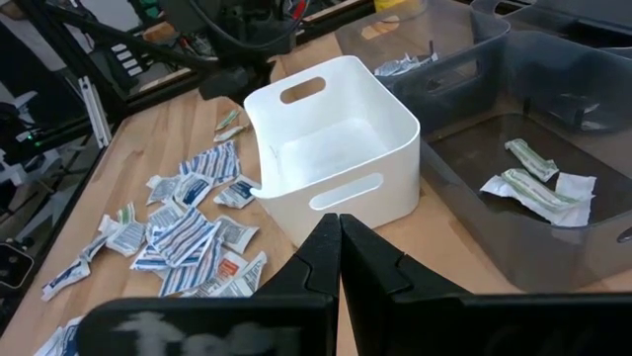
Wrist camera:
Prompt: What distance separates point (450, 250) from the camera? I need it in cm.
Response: Estimated at 24.1 centimetres.

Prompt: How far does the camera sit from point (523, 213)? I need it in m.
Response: Its depth is about 0.241 metres.

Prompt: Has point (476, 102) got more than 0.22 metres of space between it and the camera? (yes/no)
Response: yes

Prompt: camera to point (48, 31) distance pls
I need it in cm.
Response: Around 59.2 centimetres.

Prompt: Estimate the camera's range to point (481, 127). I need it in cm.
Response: 32.5 centimetres or so.

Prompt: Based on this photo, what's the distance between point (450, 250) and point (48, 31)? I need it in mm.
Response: About 765 millimetres, straight-line.

